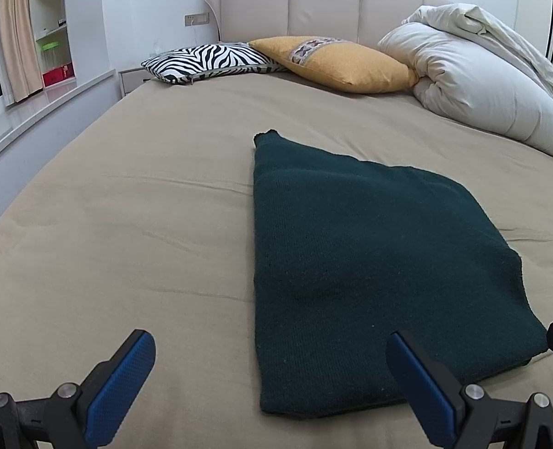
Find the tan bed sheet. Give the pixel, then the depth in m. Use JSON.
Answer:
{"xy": [131, 216], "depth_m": 0.237}

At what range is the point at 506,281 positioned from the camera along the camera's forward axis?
169mm

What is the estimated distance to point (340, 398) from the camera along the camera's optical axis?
0.12 m

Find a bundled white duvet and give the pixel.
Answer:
[483, 73]

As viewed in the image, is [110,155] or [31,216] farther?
[110,155]

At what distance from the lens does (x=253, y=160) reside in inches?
12.36

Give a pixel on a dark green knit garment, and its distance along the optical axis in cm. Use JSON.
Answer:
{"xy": [365, 271], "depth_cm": 17.6}

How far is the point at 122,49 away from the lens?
55.44 inches

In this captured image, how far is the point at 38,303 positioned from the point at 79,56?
2050mm

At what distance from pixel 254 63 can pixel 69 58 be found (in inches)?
71.29

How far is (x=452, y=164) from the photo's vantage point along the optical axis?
36.2 centimetres

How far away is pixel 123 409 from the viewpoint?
0.227 feet

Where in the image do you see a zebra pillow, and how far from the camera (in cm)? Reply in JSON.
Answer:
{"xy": [214, 61], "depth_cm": 63.5}

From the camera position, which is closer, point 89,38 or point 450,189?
point 450,189

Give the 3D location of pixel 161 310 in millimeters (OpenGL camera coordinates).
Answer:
(-76, -56, -168)

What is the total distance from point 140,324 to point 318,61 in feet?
2.16

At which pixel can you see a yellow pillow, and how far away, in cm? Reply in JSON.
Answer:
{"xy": [337, 63], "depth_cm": 56.6}

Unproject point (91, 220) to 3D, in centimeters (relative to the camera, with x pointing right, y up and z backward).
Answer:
(-18.1, 0.8, -23.3)

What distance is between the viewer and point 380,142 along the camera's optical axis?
15.27 inches

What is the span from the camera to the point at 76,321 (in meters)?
0.15

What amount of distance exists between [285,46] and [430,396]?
2.626 ft

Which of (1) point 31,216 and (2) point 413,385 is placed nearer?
(2) point 413,385
